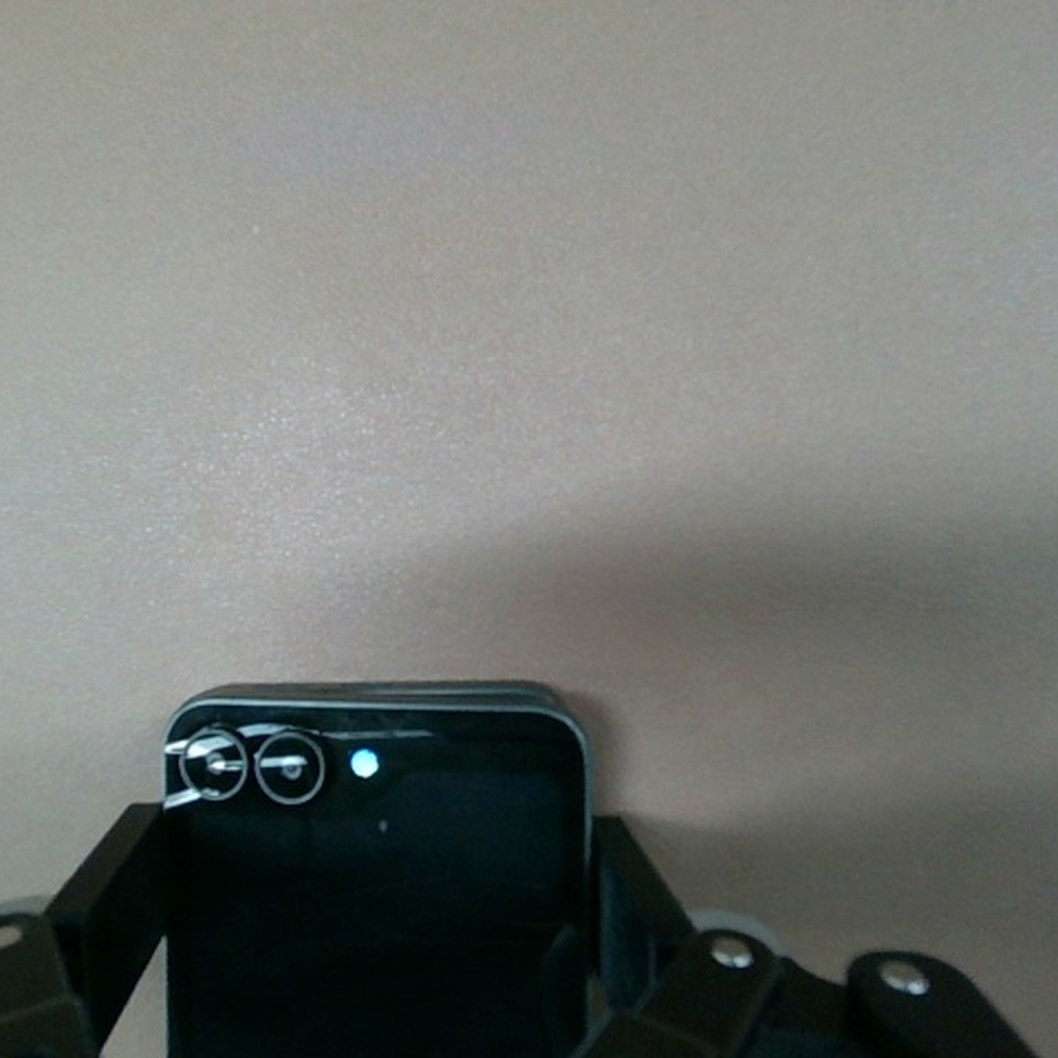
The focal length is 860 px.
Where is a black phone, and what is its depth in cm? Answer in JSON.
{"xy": [380, 893], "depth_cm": 14.0}
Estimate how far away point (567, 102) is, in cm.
14.9
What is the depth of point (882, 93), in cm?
14.1
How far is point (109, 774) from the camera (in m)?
0.165
